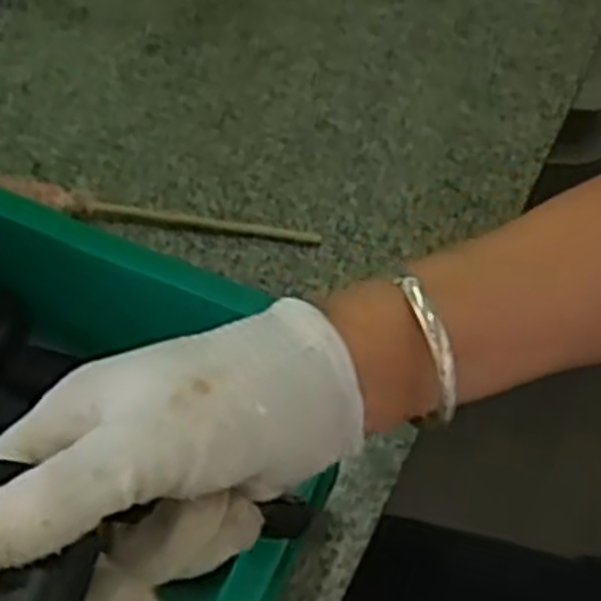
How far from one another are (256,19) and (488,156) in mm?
198

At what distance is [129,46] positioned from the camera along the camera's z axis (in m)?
0.655

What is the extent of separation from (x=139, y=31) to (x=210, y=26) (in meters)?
0.051

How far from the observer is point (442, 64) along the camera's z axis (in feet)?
2.175

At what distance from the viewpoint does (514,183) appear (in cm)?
59.4

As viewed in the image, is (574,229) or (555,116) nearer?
(574,229)

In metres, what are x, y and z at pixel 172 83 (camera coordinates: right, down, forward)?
(-0.087, -0.147, 0.643)

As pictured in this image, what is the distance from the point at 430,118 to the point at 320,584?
31.8cm

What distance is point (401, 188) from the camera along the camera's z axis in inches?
23.29

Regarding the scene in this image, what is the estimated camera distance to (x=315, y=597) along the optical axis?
437 mm

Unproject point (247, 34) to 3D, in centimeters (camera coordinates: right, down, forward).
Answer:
(-3.8, -18.8, 66.8)

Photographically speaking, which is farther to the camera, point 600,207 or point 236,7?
point 236,7

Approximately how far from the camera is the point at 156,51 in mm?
658

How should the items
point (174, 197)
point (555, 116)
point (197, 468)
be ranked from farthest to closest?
point (555, 116), point (174, 197), point (197, 468)

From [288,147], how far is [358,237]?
0.285ft

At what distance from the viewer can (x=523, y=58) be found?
0.673 metres

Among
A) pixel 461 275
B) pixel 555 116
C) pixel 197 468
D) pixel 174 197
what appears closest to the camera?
pixel 197 468

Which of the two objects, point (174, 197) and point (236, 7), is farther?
point (236, 7)

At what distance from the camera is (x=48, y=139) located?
0.593 meters

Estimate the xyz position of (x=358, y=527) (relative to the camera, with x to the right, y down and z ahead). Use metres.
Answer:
(0.027, 0.104, 0.456)

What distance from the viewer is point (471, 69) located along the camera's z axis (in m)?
0.664

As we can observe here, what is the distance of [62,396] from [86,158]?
1.012ft

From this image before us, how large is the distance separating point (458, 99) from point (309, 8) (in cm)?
13.8
